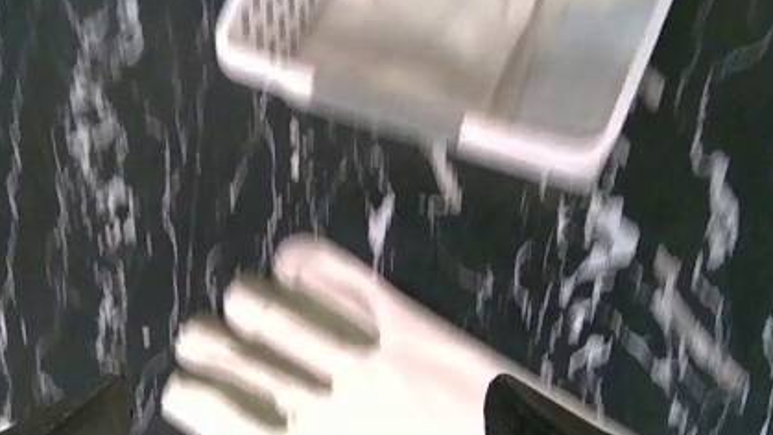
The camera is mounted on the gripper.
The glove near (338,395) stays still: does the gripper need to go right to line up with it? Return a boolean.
True

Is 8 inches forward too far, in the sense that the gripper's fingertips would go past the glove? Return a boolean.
True

